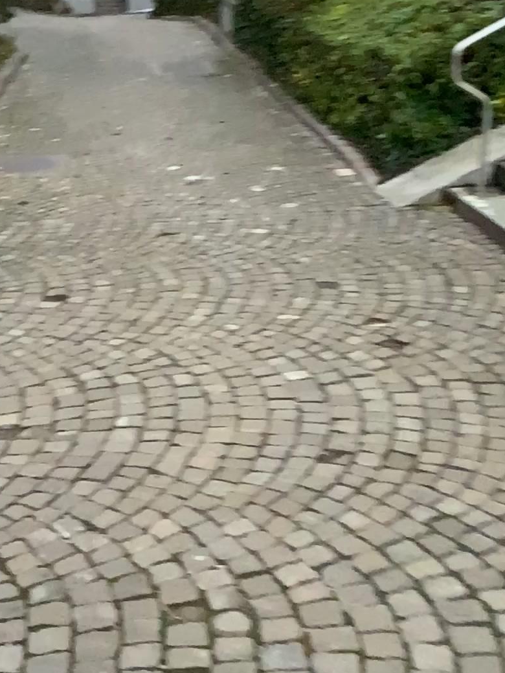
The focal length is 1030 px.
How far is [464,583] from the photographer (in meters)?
2.68

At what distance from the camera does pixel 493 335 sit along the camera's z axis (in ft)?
14.4

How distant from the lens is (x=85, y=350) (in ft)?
14.1

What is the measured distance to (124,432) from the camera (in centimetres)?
355

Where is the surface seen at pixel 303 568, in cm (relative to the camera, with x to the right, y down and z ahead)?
(14, 62, 275)

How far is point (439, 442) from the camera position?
346 centimetres

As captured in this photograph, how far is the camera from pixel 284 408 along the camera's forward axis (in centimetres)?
372

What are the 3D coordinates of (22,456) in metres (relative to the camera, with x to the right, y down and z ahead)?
(-0.76, 0.40, 3.40)

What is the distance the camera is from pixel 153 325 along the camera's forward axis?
4.56 metres

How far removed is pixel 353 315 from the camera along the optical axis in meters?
4.61

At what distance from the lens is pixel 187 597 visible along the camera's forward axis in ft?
8.61
